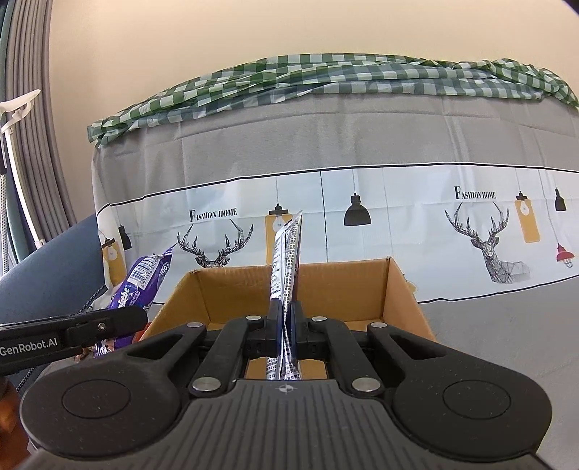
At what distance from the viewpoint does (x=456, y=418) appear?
0.129 feet

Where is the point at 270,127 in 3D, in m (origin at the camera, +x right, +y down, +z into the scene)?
(-0.035, -0.254, 0.557)

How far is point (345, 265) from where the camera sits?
339 mm

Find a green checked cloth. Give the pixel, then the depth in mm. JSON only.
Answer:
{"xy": [325, 77], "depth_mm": 516}

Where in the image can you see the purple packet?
[141, 282]

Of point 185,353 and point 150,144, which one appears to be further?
point 150,144

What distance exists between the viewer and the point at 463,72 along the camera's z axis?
1.577 feet

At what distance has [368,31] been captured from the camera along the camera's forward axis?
22.70 inches

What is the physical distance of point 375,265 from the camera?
33.4 centimetres

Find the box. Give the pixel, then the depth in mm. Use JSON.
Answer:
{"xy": [398, 289], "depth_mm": 300}

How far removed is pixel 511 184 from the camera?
1.585 feet

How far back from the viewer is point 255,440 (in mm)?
39

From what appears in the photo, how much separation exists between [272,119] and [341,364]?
1.885 feet

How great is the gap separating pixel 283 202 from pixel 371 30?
1.911 feet

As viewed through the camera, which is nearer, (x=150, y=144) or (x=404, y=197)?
(x=404, y=197)

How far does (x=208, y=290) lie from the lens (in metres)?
0.377

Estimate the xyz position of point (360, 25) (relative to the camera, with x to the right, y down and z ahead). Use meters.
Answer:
(0.211, -0.628, 0.571)

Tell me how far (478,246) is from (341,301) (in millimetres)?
366

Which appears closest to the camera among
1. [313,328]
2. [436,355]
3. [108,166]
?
[436,355]

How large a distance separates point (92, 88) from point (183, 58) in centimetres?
39.2
